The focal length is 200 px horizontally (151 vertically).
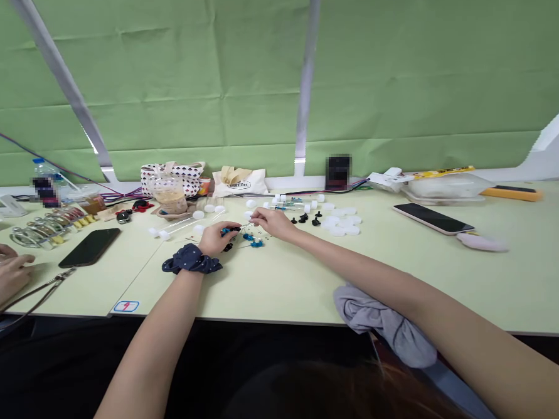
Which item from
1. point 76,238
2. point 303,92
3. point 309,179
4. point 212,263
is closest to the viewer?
point 212,263

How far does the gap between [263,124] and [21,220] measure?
3.290ft

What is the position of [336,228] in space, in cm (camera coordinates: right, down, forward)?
(13.7, 6.5, 54.0)

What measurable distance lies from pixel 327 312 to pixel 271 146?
0.629m

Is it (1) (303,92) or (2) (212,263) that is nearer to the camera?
(2) (212,263)

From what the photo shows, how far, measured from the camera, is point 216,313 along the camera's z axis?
1.024 ft

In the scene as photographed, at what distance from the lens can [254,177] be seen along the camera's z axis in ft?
2.339

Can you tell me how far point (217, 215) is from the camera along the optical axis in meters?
0.570

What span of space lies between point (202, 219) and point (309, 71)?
25.48 inches

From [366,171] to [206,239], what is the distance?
0.636 m

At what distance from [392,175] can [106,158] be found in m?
1.085

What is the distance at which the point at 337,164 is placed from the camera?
0.760 metres

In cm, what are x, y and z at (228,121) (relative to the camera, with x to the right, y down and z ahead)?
(-16.9, -37.9, 62.7)

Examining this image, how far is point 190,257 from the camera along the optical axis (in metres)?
0.333

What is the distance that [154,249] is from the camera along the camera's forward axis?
44.8 centimetres

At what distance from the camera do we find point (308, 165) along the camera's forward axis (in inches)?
29.40

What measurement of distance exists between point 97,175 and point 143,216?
36.3 cm

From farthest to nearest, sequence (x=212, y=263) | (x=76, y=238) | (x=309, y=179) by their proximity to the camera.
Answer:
(x=309, y=179) > (x=76, y=238) > (x=212, y=263)

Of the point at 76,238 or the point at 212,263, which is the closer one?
the point at 212,263

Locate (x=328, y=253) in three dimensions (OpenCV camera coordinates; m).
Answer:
(0.084, 0.105, 0.381)

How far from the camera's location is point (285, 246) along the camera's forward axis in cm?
47.1

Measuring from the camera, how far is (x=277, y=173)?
745mm

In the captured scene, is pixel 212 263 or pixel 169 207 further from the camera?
pixel 169 207
